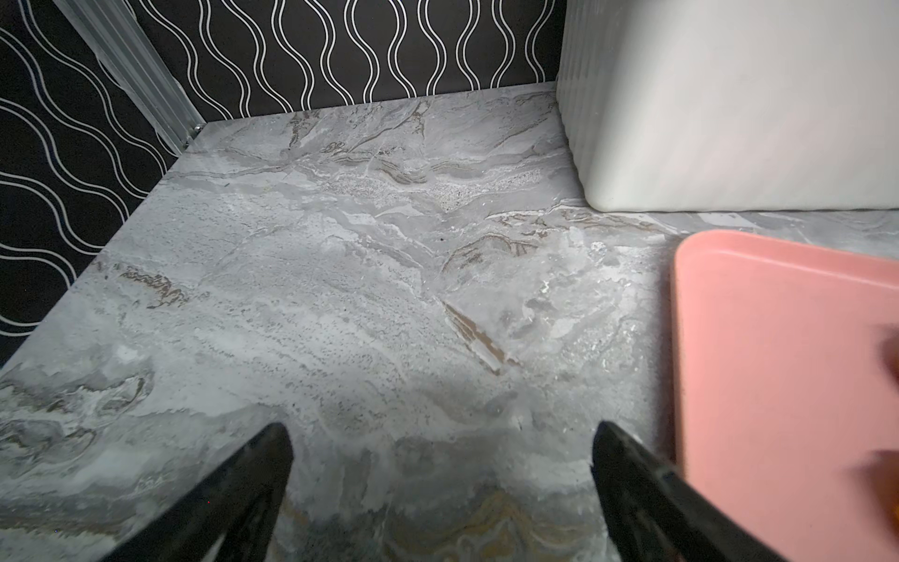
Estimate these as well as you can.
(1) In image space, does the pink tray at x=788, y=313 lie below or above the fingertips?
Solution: above
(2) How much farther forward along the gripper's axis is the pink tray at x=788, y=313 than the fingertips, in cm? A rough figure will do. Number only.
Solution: 7
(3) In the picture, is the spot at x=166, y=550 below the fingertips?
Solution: yes
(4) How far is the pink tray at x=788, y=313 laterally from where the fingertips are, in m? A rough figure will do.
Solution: 0.18 to the right
